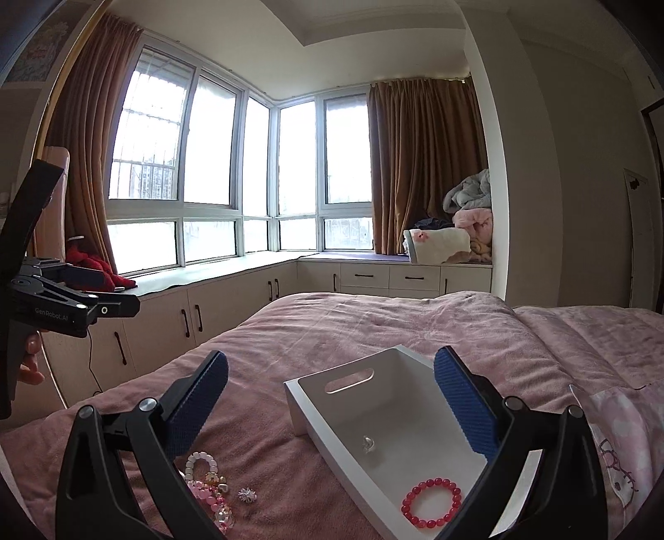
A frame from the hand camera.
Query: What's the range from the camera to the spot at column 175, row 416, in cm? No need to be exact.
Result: ~6cm
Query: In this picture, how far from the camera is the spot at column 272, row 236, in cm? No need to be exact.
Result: ~270cm
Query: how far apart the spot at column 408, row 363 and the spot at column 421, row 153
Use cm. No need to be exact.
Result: ~206cm
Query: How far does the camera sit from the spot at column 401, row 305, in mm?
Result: ~788mm
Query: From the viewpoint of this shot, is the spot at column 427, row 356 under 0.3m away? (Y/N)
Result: N
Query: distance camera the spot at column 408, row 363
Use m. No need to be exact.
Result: ~0.34m
